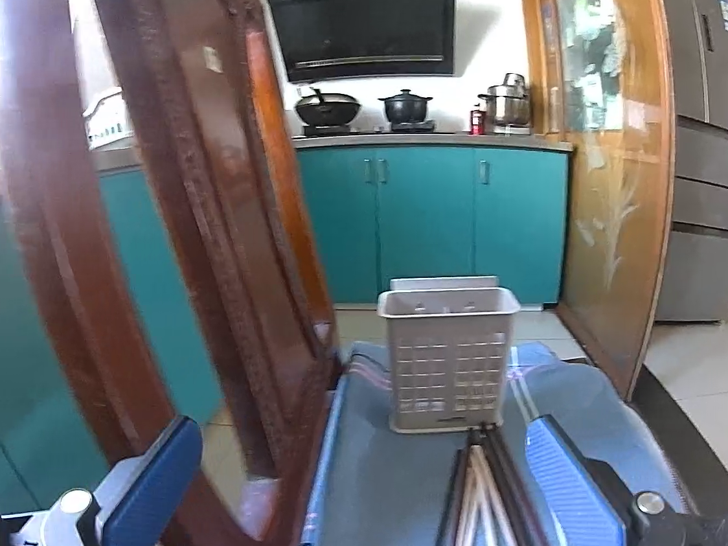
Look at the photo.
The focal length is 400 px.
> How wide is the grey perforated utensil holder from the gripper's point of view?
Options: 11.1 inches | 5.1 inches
5.1 inches
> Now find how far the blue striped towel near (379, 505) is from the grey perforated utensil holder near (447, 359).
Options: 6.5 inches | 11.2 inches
6.5 inches
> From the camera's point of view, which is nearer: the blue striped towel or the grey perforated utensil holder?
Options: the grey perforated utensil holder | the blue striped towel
the blue striped towel
